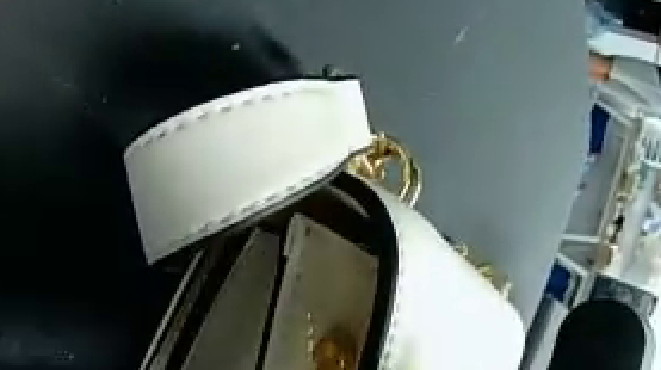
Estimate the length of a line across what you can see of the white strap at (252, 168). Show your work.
Actual span ~ 2.0 cm
Endpoints: (220, 98), (270, 207)
Apparent span = sqrt((270 - 220)**2 + (207 - 98)**2) = 120 px
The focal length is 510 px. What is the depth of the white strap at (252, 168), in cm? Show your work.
Depth = focal length * actual span / apparent span = 510 * 2.0 / 120 = 8.5 cm
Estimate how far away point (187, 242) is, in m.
0.083
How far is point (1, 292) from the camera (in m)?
0.073
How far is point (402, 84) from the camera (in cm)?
16.2
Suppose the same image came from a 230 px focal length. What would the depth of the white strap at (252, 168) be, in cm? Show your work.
Depth = focal length * actual span / apparent span = 230 * 2.0 / 120 = 3.8 cm
